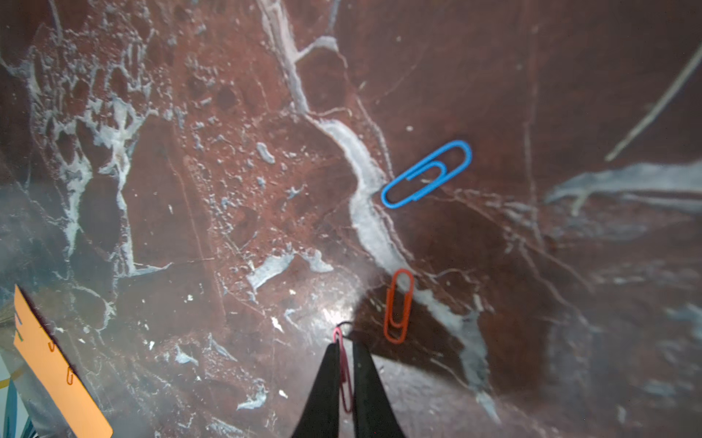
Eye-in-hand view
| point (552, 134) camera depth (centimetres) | 6 |
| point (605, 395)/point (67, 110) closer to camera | point (605, 395) |
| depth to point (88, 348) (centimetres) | 25 |
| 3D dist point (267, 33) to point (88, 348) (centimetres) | 34 |
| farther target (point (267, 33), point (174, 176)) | point (174, 176) |
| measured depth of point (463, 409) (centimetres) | 9 |
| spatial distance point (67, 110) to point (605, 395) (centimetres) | 29 |
